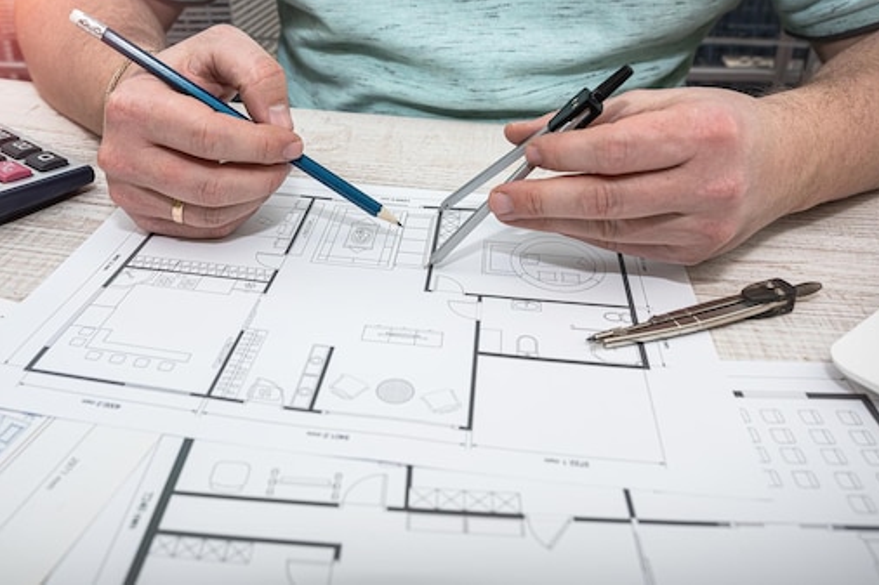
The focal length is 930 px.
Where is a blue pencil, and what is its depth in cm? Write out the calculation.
Pixel: (226, 110)
Edges: (73, 13), (400, 224)
Apparent size = sqrt((400 - 73)^2 + (224 - 13)^2) = 389 px
True size: about 18.2 cm
Distance = focal length * true size / apparent size = 930 * 18.2 / 389 = 43.5 cm
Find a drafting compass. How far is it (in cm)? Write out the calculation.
Pixel: (711, 313)
Edges: (589, 341), (820, 285)
Apparent size = sqrt((820 - 589)^2 + (341 - 285)^2) = 238 px
True size: about 9.8 cm
Distance = focal length * true size / apparent size = 930 * 9.8 / 238 = 38.3 cm
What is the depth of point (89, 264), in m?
0.42
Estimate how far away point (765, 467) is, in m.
0.32
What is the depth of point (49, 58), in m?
0.57
